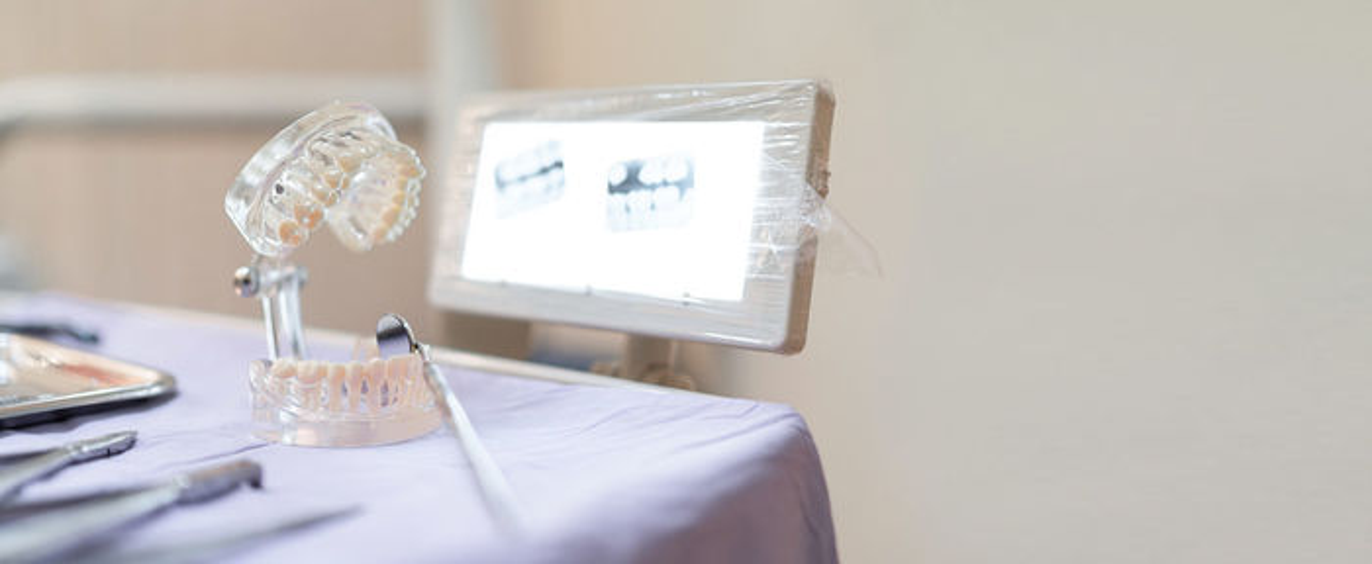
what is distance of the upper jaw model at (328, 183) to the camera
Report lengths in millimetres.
Estimated at 557 millimetres.
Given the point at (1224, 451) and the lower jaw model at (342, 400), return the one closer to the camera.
The lower jaw model at (342, 400) is the nearer one.
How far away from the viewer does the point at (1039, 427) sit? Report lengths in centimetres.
The camera is 71.9 centimetres from the point at (1039, 427).
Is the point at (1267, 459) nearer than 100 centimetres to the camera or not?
Yes
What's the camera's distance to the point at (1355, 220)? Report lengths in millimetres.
That's 600 millimetres.
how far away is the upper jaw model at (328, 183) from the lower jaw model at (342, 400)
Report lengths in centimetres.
Approximately 8.6 centimetres.
